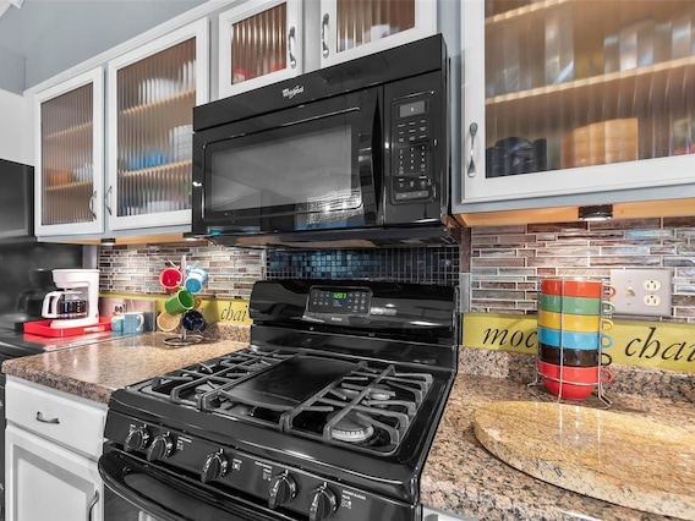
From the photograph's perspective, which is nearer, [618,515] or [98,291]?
[618,515]

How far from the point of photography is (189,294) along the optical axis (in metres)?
1.64

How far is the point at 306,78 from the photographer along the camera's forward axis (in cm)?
106

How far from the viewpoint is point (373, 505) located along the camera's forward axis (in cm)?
60

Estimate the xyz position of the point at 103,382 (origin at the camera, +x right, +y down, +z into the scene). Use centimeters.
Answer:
(-70, 35, 102)

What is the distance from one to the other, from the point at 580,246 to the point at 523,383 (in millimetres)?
431

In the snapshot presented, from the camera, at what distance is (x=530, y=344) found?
113 centimetres

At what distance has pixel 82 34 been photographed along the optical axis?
2.13 meters

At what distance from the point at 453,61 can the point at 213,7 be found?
919 mm

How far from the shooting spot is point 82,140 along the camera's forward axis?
1698 mm

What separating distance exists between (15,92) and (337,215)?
2.68 meters

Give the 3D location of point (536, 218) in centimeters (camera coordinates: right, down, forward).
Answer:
(53, -12, 106)

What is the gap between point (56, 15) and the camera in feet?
7.37

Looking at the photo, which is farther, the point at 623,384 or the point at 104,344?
the point at 104,344

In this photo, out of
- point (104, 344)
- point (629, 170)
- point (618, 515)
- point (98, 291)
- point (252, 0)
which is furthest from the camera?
point (98, 291)

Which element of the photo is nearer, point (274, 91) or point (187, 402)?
point (187, 402)

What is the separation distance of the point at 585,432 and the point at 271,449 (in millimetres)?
595

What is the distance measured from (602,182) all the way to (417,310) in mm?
580

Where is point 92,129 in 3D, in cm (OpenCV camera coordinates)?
(-119, -61, 165)

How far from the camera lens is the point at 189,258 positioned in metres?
1.81

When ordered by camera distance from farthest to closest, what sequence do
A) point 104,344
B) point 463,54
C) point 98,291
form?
point 98,291 > point 104,344 > point 463,54

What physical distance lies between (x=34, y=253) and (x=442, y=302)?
6.92 feet

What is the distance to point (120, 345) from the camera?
1529 mm
